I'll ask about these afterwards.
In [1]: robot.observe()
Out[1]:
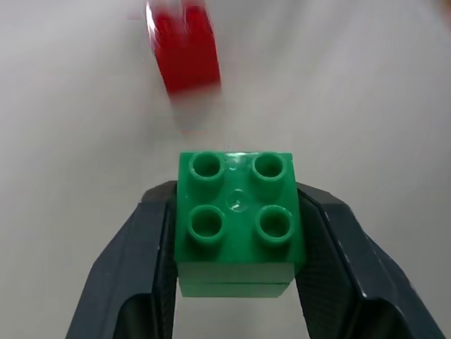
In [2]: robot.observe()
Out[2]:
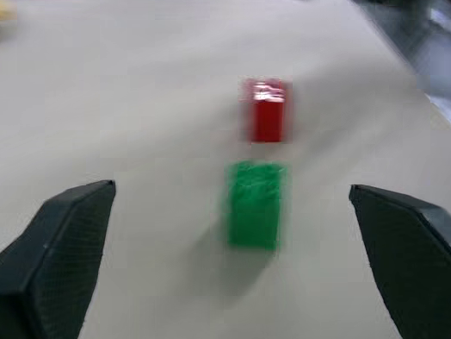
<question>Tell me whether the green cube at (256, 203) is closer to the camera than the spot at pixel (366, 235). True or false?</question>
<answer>false</answer>
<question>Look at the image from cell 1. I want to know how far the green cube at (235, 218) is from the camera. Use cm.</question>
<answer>8.4 centimeters</answer>
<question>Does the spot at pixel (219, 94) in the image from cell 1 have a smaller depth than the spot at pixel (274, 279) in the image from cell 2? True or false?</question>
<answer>false</answer>
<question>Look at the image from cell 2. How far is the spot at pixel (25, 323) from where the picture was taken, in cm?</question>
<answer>5.7 centimeters</answer>
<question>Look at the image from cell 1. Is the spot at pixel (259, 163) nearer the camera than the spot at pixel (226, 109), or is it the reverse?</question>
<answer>the spot at pixel (259, 163)</answer>
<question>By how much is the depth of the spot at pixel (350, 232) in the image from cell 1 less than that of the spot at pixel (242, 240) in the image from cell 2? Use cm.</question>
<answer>11.0 centimeters</answer>
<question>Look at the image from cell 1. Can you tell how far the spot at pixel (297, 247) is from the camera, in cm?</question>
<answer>8.2 centimeters</answer>
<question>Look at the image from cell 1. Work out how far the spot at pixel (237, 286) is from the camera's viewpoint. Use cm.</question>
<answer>9.6 centimeters</answer>
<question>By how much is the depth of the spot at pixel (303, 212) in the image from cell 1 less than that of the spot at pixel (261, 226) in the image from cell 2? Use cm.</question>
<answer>8.8 centimeters</answer>
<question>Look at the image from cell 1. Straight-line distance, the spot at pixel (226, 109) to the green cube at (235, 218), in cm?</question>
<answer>12.4 centimeters</answer>
